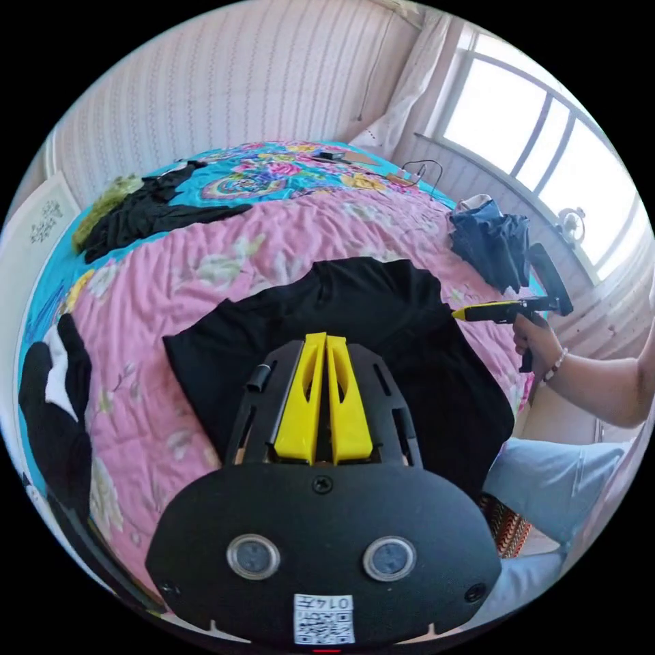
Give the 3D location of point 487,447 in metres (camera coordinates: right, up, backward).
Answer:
(0.409, -0.296, -0.346)

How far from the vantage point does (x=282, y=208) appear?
0.627 metres

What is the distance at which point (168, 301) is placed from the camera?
0.367 metres

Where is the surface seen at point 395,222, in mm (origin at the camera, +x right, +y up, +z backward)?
(278, 481, -717)

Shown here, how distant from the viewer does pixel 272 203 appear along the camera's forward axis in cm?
64.2

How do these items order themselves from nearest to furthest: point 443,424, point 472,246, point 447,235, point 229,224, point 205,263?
point 443,424, point 205,263, point 229,224, point 472,246, point 447,235

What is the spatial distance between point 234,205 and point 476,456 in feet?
3.738

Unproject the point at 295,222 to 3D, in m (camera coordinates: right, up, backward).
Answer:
(-0.119, 0.382, -0.585)

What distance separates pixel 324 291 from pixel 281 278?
11.5 centimetres

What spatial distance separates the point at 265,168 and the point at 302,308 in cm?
107.6

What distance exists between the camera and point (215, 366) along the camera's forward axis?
12.95 inches

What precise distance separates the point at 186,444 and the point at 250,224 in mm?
630

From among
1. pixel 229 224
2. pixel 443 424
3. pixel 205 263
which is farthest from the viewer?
pixel 229 224

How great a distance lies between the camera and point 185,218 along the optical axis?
0.533 meters

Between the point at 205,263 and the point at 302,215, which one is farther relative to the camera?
the point at 302,215

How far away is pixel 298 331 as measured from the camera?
40.0cm

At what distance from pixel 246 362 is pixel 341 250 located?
0.422m

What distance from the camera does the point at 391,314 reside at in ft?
1.509

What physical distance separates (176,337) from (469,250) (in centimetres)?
107.9

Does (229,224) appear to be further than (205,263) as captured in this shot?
Yes

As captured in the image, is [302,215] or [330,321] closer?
[330,321]

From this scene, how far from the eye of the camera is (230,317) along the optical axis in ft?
1.240

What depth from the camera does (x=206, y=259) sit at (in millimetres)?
443
